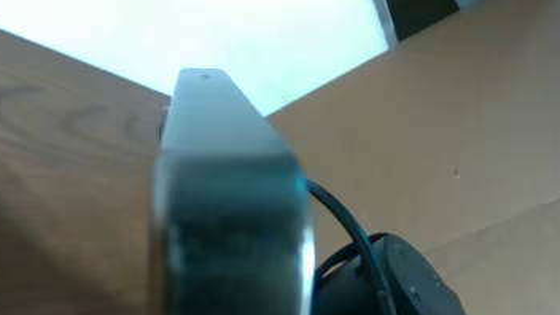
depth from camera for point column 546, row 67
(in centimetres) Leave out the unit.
102.8
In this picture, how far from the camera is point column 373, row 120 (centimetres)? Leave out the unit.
112.6
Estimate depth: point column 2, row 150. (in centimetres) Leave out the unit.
44.6
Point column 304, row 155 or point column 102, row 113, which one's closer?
point column 102, row 113
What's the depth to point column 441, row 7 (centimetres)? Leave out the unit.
110.7
